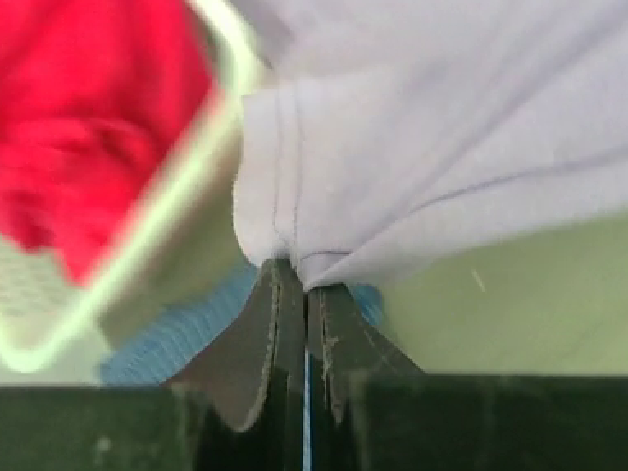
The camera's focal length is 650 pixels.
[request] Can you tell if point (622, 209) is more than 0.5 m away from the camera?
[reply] Nope.
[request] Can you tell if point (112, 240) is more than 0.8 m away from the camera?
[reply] Nope.
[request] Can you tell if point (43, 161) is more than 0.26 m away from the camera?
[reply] Yep.
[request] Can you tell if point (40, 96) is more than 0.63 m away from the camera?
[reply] Nope.
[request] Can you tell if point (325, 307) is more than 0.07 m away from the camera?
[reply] Yep.
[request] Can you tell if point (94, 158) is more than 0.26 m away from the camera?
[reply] Yep.
